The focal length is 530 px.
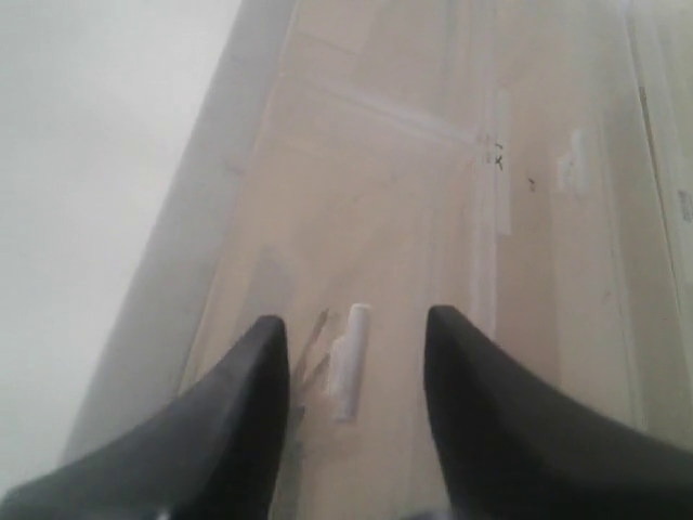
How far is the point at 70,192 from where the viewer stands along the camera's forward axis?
0.439ft

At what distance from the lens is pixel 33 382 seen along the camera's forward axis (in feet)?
0.38

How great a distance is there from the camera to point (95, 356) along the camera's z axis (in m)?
0.12

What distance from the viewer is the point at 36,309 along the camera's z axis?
0.12 meters

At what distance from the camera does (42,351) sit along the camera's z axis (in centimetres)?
11.9

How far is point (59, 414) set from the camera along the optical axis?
0.382 ft

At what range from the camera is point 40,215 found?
0.13 m

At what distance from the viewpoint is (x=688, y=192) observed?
0.21m
